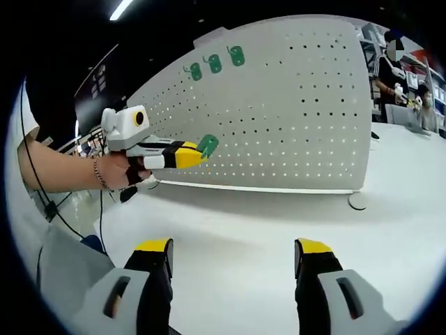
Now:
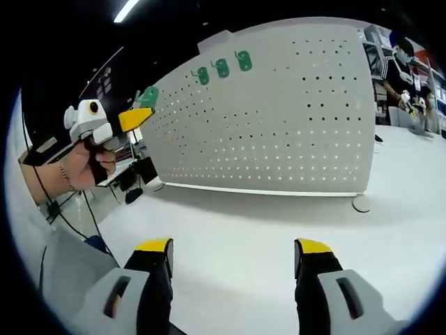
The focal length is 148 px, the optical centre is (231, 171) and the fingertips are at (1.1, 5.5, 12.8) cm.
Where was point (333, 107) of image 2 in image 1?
[328, 102]
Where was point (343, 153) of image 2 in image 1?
[338, 149]
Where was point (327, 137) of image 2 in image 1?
[322, 132]
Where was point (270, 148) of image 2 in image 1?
[264, 144]
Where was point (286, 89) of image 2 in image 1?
[279, 84]
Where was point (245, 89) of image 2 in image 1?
[238, 85]
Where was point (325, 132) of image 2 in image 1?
[320, 127]
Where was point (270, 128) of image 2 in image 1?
[264, 123]
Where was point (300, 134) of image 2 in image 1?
[294, 130]
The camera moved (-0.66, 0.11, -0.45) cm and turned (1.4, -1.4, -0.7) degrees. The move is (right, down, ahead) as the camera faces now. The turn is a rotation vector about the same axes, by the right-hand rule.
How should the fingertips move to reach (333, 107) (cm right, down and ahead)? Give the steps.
In image 1: (328, 102)
Lens distortion: too large to triangulate
Estimated depth ≈ 20.3 cm
Right of the camera ≈ 18.7 cm
Down from the camera ≈ -11.8 cm
Offset = (right, down, depth) - fingertips = (18.7, -11.8, 20.3) - (1.1, 5.5, 12.8) = (17.6, -17.3, 7.5) cm
Would the fingertips close on that exact spot? no
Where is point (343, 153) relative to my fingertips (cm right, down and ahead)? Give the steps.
In image 1: (338, 149)
Lens distortion: too large to triangulate
Estimated depth ≈ 23.3 cm
Right of the camera ≈ 22.5 cm
Down from the camera ≈ -3.6 cm
Offset = (right, down, depth) - fingertips = (22.5, -3.6, 23.3) - (1.1, 5.5, 12.8) = (21.4, -9.1, 10.5) cm
Would the fingertips close on that exact spot? no
